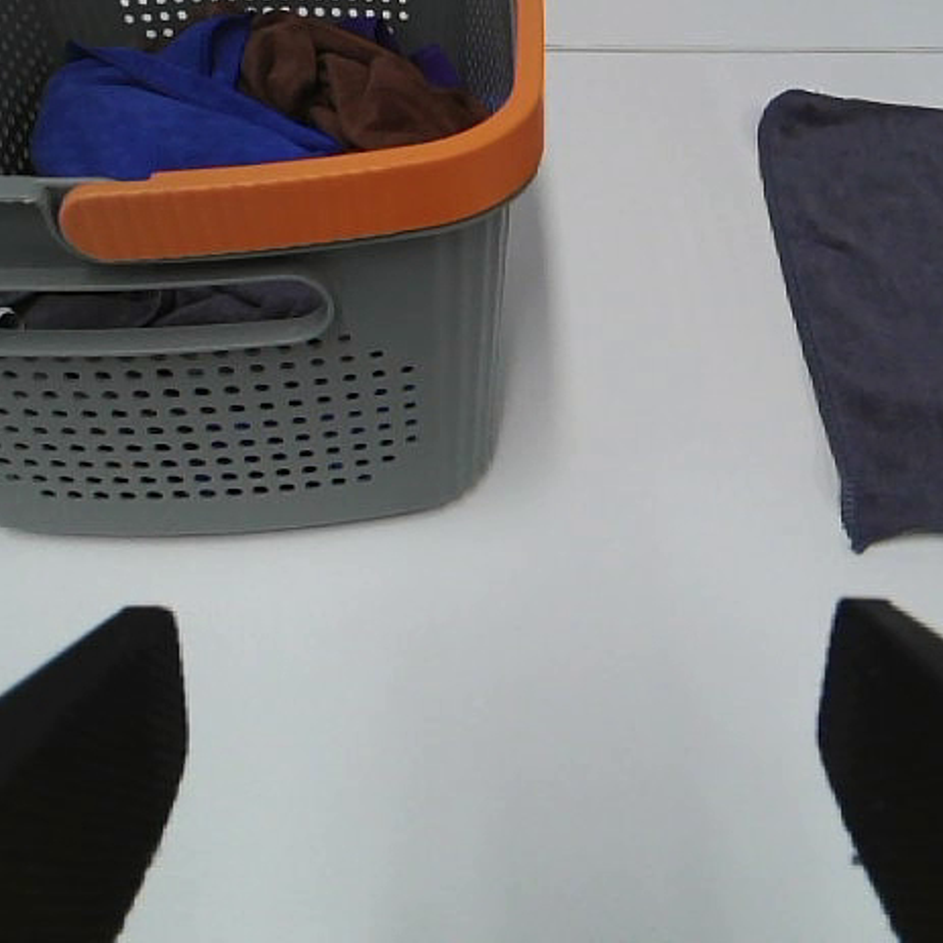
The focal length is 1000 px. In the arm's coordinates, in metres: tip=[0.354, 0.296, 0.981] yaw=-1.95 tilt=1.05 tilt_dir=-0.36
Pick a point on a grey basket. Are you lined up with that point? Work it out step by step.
Grey basket: pixel (349, 412)
Going straight down, the gripper lands: below the picture
Offset right in the picture ≈ -0.057 m
Offset up in the picture ≈ 0.183 m
Picture right, in the arm's axes = (cos(yaw), sin(yaw)) = (cos(-1.95), sin(-1.95)) = (-0.370, -0.929)
Picture up, in the arm's axes = (-sin(yaw), cos(yaw)) = (0.929, -0.370)
Move = offset right · picture right + offset up · picture up = -0.057 · (-0.370, -0.929) + 0.183 · (0.929, -0.370) = (0.191, -0.015) m
New position = tip + move = (0.354, 0.296) + (0.191, -0.015) = (0.545, 0.281) m
Distance to move = √(0.191² + (-0.015)²) = 0.192 m
Lined up (within 0.02 m)? 0.192 ≥ 0.02, so no
